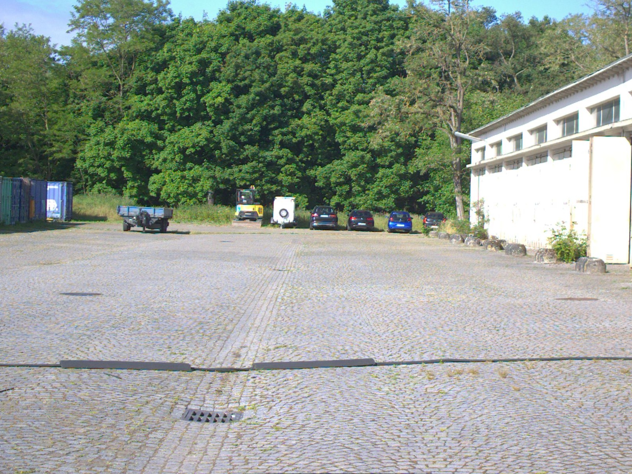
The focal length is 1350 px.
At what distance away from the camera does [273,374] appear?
508 inches

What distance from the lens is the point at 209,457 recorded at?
881 cm

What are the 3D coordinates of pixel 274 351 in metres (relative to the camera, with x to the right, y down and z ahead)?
(-0.46, 1.26, 15.00)

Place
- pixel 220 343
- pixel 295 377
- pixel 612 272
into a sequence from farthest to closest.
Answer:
1. pixel 612 272
2. pixel 220 343
3. pixel 295 377

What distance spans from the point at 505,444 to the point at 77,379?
4.46 meters

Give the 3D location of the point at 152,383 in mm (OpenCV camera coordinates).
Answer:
(-1448, 1288, 12006)

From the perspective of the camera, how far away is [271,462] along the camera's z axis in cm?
847

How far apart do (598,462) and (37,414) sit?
13.5 ft

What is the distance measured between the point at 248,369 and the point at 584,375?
3.27 m

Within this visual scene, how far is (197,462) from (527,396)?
3.65m

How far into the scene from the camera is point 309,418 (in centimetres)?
1025

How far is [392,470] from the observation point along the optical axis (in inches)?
325

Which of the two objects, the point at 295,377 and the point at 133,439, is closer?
the point at 133,439

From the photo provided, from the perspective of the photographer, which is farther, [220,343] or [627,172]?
[627,172]

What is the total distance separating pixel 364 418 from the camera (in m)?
10.2

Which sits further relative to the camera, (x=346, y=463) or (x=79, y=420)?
(x=79, y=420)

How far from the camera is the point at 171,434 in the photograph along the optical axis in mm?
9479

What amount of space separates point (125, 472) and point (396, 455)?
1.74m

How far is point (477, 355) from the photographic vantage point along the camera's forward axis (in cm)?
1432

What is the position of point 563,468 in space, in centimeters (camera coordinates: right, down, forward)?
(150, 139, 817)

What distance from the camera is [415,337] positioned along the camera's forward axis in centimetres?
1624

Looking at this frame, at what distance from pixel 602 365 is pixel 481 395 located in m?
2.39

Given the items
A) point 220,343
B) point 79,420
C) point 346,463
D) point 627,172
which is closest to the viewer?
point 346,463
